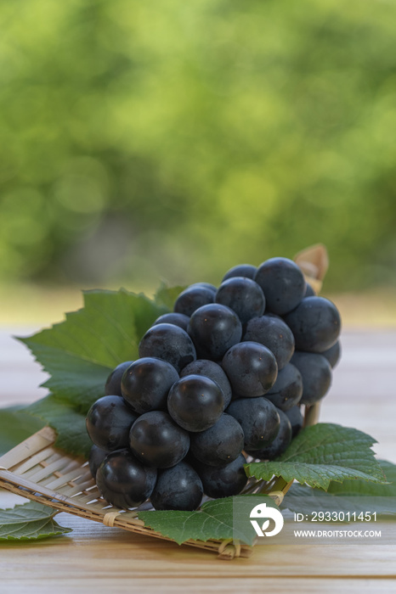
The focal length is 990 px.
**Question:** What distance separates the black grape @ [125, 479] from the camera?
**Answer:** 41.4 cm

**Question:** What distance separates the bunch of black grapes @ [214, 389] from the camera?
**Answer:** 41.2 cm

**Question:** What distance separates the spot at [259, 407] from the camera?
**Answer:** 43.6 cm

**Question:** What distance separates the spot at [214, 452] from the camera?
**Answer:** 42.0 cm

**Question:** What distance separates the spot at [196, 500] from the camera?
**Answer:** 42.5 cm

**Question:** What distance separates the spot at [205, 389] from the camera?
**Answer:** 41.0 cm

